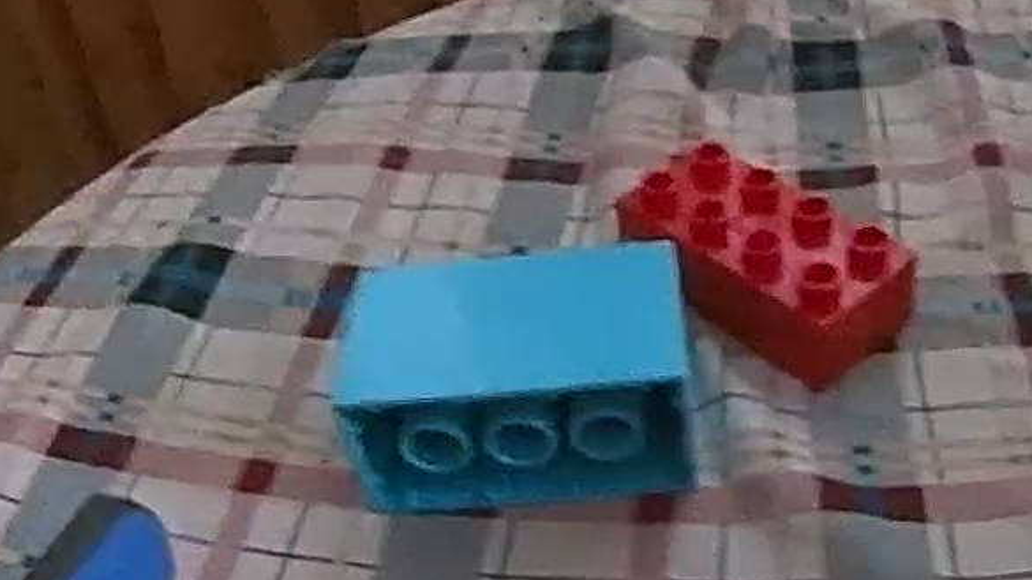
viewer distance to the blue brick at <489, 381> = 19cm.
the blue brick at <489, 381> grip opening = 6cm.
